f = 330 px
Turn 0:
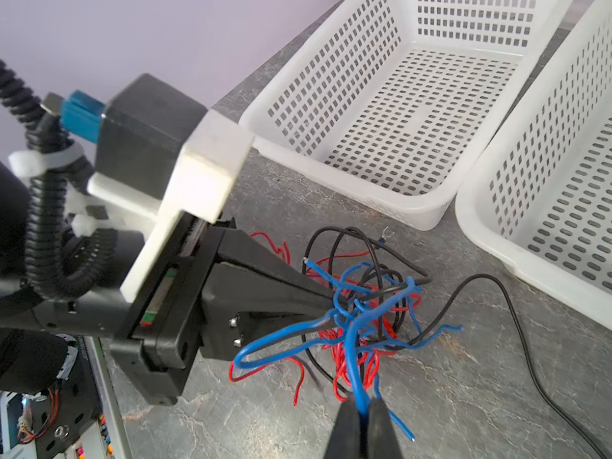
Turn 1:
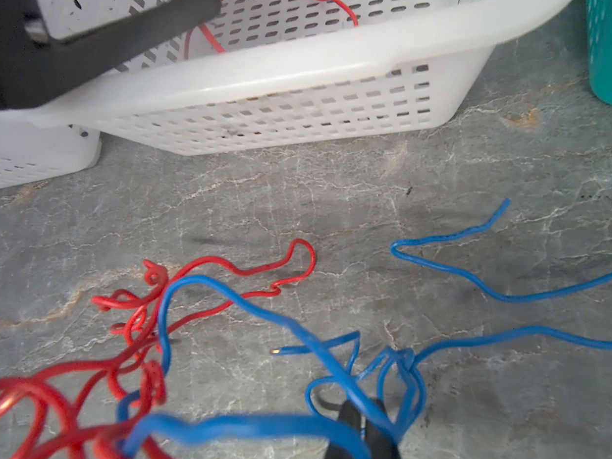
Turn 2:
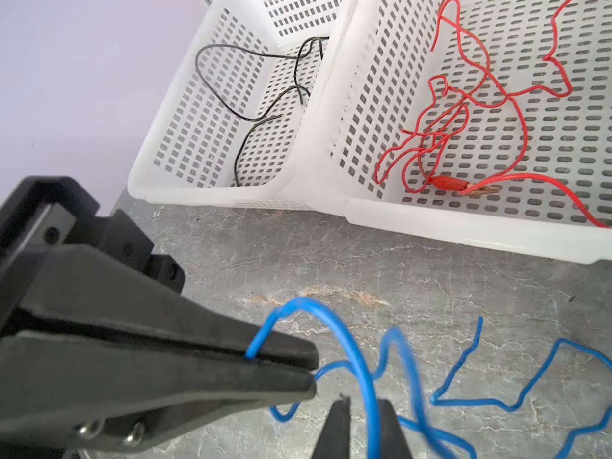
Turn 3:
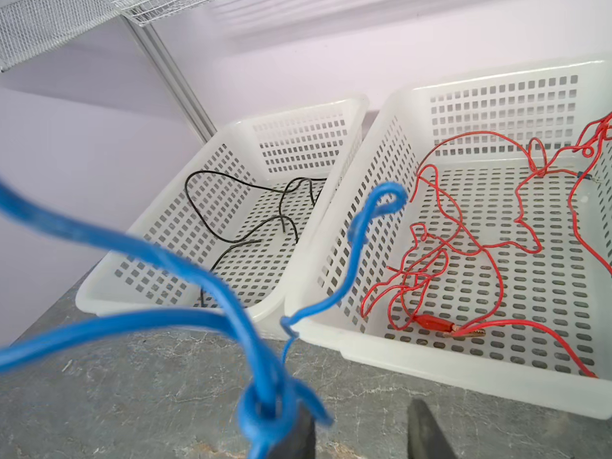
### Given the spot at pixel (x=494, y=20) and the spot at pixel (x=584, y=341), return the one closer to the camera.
spot at pixel (x=584, y=341)

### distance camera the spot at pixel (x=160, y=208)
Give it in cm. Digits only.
47.2

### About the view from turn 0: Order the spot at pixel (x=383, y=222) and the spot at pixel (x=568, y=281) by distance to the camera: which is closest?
spot at pixel (x=568, y=281)

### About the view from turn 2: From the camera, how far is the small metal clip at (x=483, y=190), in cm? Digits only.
26.4

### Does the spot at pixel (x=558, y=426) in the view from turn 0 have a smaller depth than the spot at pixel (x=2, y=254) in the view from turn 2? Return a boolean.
False

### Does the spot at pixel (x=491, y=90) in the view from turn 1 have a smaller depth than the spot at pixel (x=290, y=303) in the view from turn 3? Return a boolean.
True

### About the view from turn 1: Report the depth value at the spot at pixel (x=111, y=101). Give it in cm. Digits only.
13.3

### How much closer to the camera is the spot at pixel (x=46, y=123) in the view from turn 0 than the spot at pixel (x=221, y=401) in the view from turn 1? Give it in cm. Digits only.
7.0

